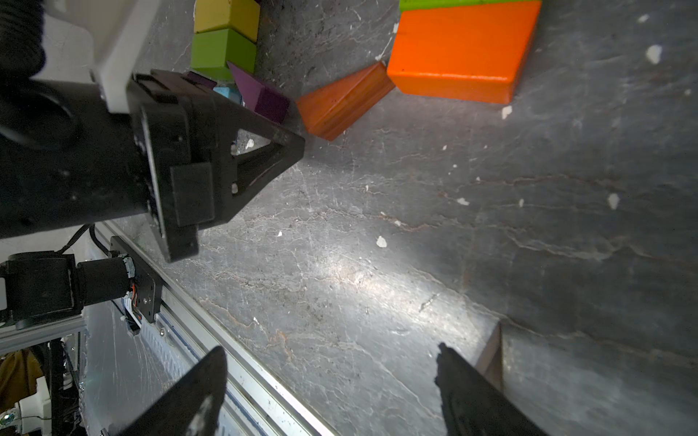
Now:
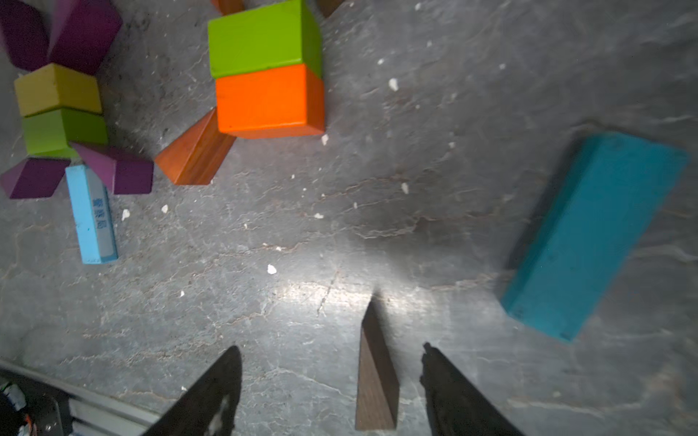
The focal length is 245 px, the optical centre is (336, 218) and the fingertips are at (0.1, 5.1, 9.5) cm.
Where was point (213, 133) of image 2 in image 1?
[374, 80]
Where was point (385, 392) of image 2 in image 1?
out of view
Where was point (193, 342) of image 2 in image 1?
[276, 283]
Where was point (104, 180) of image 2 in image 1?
[247, 103]
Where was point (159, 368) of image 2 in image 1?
[239, 292]
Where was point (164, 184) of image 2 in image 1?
[294, 124]
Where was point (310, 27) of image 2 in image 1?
out of view
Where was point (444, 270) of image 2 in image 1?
[636, 327]
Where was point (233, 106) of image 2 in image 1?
[414, 46]
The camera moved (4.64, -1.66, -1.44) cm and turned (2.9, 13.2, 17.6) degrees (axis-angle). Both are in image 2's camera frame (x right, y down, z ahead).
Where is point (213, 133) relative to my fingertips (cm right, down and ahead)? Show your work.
Match in image 1: (374, 80)
Lens distortion: small
Corrected for the turn = (374, 80) rotated by (-2.9, -13.2, -17.6) degrees = (277, 98)
Parallax in x = 277 - 213 = 64 px
Pixels from centre = 277 - 336 = -59 px
Depth = (focal length * move right - pixels from centre * move ahead) / parallax = (245 * 4.64 - (-59) * (-1.44)) / 64 = (1136.8 - 84.96) / 64 = 1051.84 / 64 = 16.4 cm
Right of the camera ~ -8.2 cm
Down from the camera ~ -5.3 cm
Offset = (right, down, depth) - fingertips = (-8.2, -5.3, 16.4) - (0.1, 5.1, 9.5) = (-8.3, -10.4, 6.9) cm
Would closing now pinch that exact spot? no
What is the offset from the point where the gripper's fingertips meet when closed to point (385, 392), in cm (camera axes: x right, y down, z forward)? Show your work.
Match in image 1: out of view, so can't triangulate
Estimated depth ~ 13.9 cm
Right of the camera ~ 2.8 cm
Down from the camera ~ 9.2 cm
Offset = (right, down, depth) - fingertips = (2.8, 9.2, 13.9) - (0.1, 5.1, 9.5) = (2.7, 4.1, 4.4) cm
Would closing now pinch that exact spot? no
